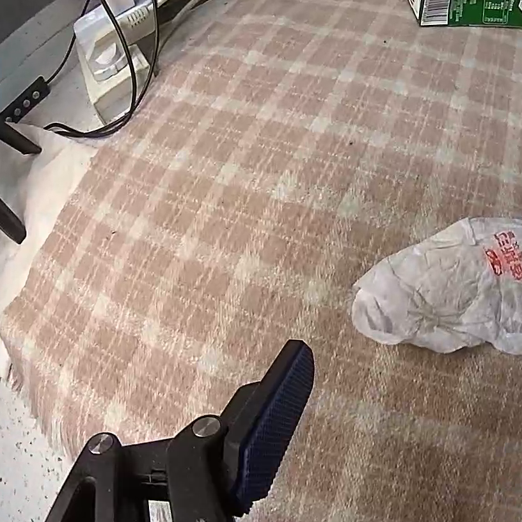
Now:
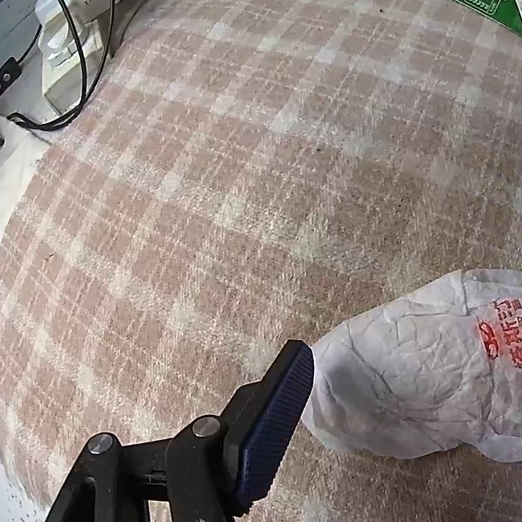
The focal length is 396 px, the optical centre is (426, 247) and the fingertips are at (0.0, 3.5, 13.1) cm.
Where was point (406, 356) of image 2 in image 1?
[435, 275]
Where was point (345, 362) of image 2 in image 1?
[389, 283]
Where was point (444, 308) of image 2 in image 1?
[459, 241]
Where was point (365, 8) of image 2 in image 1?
[371, 40]
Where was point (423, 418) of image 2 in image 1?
[452, 322]
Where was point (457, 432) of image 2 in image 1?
[478, 332]
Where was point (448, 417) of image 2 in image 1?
[470, 320]
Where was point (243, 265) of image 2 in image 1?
[299, 225]
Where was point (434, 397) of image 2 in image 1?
[458, 305]
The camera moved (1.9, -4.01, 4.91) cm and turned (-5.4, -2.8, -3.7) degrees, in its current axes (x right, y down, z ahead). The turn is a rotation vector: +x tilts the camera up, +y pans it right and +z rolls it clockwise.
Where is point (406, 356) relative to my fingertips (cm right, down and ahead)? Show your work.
Match in image 1: (435, 275)
Lens distortion: small
With the camera's turn undone = (435, 275) rotated by (5.4, 2.8, 3.7) degrees = (454, 239)
Shift in y = 239 − 356 = -117 px
Pixels from centre = 239 − 247 = -8 px
Depth = (focal length × move down − pixels from centre × move ahead) / shift = (396 × (-4.01) − (-8) × 4.91) / (-117) = (-1587.96 − (-39.28)) / (-117) = -1548.68 / (-117) = 13.2 cm
Right of the camera = (x − centre x) × depth / focal length = (406 − 426) × 13.2 / 396 = -0.7 cm
Down from the camera = (y − centre y) × depth / focal length = (356 − 247) × 13.2 / 396 = 3.6 cm
Offset = (right, down, depth) − fingertips = (-0.7, 3.6, 13.2) − (0.0, 3.5, 13.1) = (-0.7, 0.1, 0.1) cm
Between the fingers? yes
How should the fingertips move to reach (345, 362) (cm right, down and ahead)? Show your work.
Match in image 1: (389, 283)
Lens distortion: small
With the camera's turn undone = (389, 283) rotated by (5.4, 2.8, 3.7) degrees = (408, 244)
Shift in y = 244 − 362 = -118 px
Pixels from centre = 244 − 247 = -3 px
Depth = (focal length × move down − pixels from centre × move ahead) / shift = (396 × (-4.01) − (-3) × 4.91) / (-118) = (-1587.96 − (-14.73)) / (-118) = -1573.23 / (-118) = 13.3 cm
Right of the camera ≈ -2.9 cm
Down from the camera ≈ 4.1 cm
Offset = (right, down, depth) − fingertips = (-2.9, 4.1, 13.3) − (0.0, 3.5, 13.1) = (-2.9, 0.6, 0.2) cm
Between the fingers? maybe
